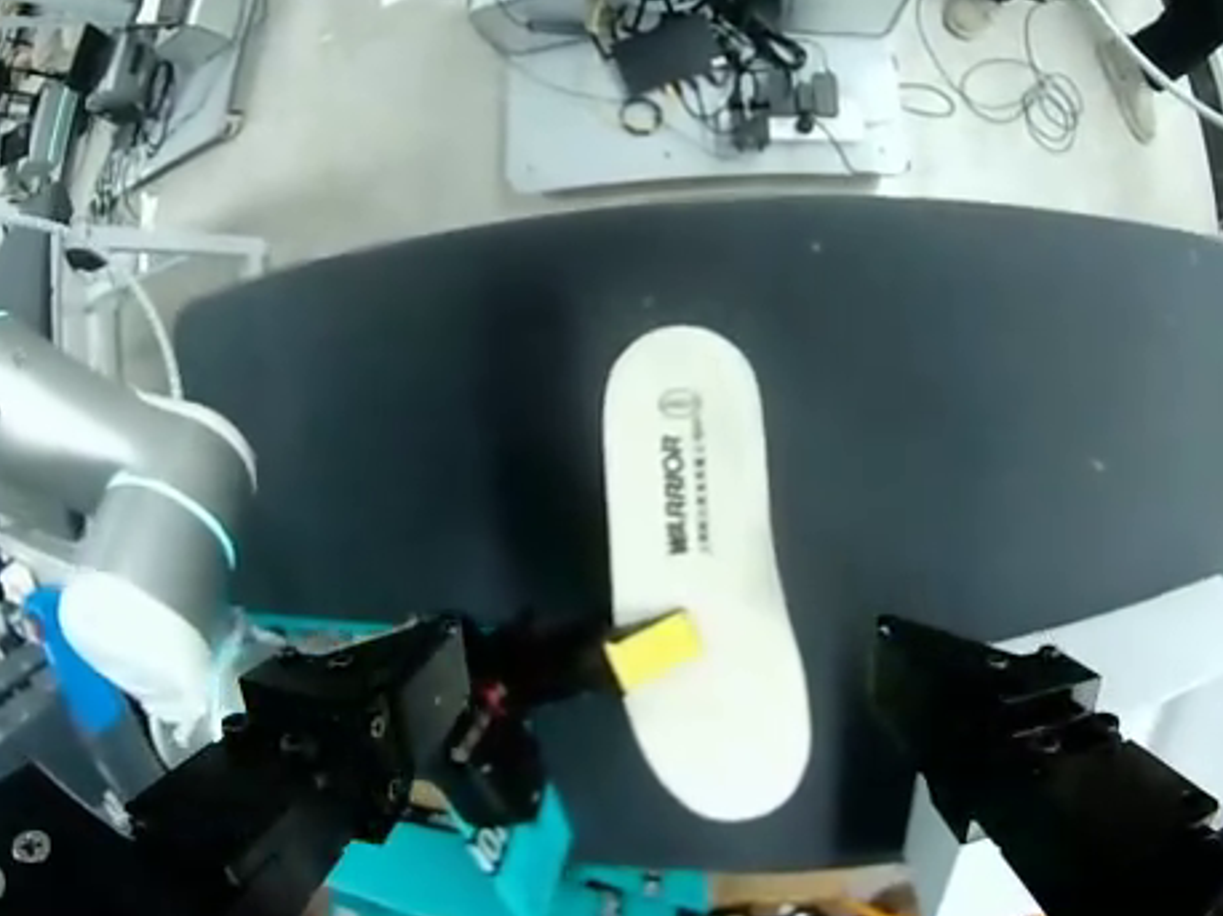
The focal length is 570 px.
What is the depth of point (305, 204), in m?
1.159
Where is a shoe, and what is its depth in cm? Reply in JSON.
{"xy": [965, 14], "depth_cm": 89.0}
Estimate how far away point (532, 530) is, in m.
0.443
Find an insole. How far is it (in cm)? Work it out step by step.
Pixel: (722, 722)
Opposite edges: (612, 588), (776, 562)
Span in pixels = √((776 - 612)² + (588 - 562)²) = 166 px
Real span ≈ 7.2 cm
Depth = focal length × real span / span in pixels = 570 × 7.2 / 166 = 24.7 cm
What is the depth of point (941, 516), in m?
0.403
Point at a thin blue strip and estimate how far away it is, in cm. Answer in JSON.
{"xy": [206, 522], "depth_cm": 23.7}
